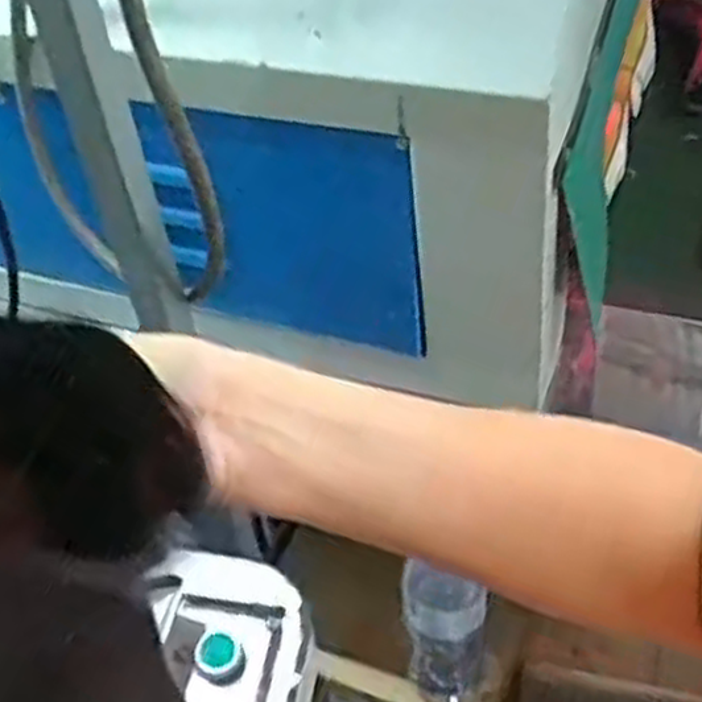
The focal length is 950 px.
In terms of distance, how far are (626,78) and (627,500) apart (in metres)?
0.853

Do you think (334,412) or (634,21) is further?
(634,21)

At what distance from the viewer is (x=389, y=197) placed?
2.457 ft

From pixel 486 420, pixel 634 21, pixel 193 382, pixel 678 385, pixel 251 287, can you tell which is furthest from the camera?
pixel 634 21

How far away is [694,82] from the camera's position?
1.118 metres

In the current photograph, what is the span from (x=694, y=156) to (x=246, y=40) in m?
0.652

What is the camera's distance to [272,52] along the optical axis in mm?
664

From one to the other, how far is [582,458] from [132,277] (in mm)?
408

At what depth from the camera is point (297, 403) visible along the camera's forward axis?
0.364 meters

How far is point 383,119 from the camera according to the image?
676mm

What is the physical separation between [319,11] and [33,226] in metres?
0.378

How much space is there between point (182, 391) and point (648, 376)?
725 millimetres

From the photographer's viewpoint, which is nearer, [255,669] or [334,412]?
[334,412]

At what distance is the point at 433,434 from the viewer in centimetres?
38.5

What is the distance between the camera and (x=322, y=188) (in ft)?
2.477

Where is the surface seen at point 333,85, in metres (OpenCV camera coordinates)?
(-0.012, -0.190, 0.660)

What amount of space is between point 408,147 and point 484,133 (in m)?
0.063

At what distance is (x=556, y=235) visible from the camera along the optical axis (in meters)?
0.731

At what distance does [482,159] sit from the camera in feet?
2.262

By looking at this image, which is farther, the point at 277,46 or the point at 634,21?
the point at 634,21

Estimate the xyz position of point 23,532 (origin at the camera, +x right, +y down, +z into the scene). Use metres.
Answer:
(-0.182, 0.098, 0.552)

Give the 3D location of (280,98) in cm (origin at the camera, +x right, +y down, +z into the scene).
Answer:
(-5.2, -18.6, 68.3)

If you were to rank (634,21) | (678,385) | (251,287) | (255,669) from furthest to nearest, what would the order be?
1. (634,21)
2. (678,385)
3. (251,287)
4. (255,669)
